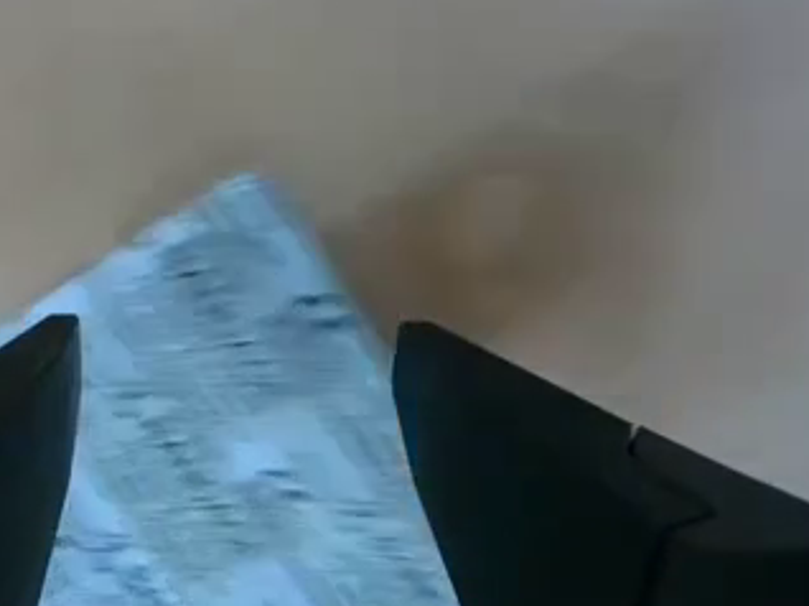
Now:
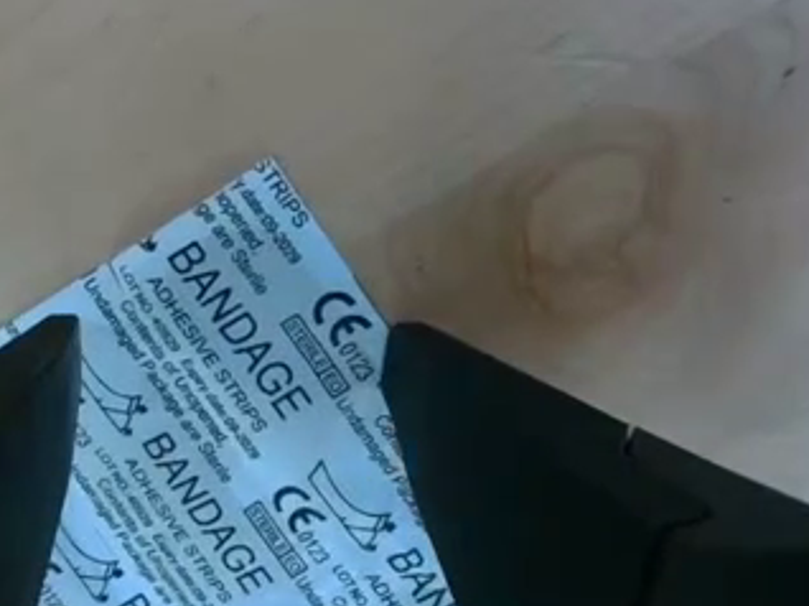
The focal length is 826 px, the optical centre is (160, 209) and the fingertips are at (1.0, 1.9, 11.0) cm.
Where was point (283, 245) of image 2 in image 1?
[266, 245]
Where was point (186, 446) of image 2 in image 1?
[180, 430]
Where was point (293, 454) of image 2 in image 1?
[282, 439]
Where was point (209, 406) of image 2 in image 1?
[201, 393]
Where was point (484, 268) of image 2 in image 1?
[437, 260]
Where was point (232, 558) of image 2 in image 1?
[227, 533]
